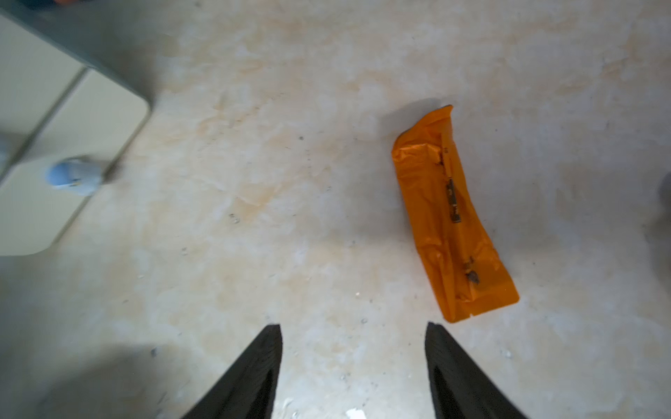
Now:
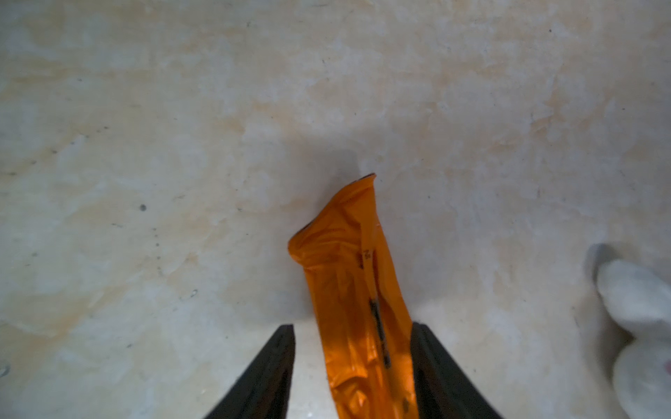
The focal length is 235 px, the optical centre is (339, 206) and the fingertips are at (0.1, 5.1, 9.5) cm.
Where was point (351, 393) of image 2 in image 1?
[431, 250]
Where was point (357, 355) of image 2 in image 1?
[435, 232]
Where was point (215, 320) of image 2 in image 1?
[340, 205]
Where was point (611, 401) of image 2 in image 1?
out of view
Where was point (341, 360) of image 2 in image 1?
[424, 233]
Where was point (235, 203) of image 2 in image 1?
[353, 135]
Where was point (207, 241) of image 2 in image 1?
[336, 158]
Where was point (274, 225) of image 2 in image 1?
[377, 149]
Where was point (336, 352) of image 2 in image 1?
[420, 228]
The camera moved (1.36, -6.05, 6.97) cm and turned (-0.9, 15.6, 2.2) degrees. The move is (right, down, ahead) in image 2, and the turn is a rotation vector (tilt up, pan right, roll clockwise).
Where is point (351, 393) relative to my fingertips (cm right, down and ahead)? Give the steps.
Same point in image 1: (431, 250)
Lens distortion: small
Corrected for the turn = (431, 250) rotated by (0.9, -15.6, -2.2) degrees = (364, 241)
Disparity in y = 241 - 393 = -152 px
Pixels from centre = 241 - 206 = 35 px
Depth = (focal length * move down - pixels from centre * move ahead) / disparity = (235 * (-6.05) - 35 * 6.97) / (-152) = (-1421.75 - 243.95) / (-152) = -1665.7 / (-152) = 11.0 cm
Right of the camera ~ 0.6 cm
Down from the camera ~ 8.2 cm
From the fingertips = (right, down, depth) - fingertips = (0.6, 8.2, 11.0) - (0.1, 5.1, 9.5) = (0.5, 3.1, 1.5) cm
Between the fingers? no
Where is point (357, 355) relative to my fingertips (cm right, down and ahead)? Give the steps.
Same point in image 1: (435, 232)
Lens distortion: small
Corrected for the turn = (435, 232) rotated by (0.9, -15.6, -2.2) degrees = (367, 224)
Disparity in y = 224 - 355 = -131 px
Pixels from centre = 224 - 206 = 18 px
Depth = (focal length * move down - pixels from centre * move ahead) / disparity = (235 * (-6.05) - 18 * 6.97) / (-131) = (-1421.75 - 125.46) / (-131) = -1547.21 / (-131) = 11.8 cm
Right of the camera ~ 0.9 cm
Down from the camera ~ 7.0 cm
From the fingertips = (right, down, depth) - fingertips = (0.9, 7.0, 11.8) - (0.1, 5.1, 9.5) = (0.8, 1.9, 2.3) cm
Between the fingers? no
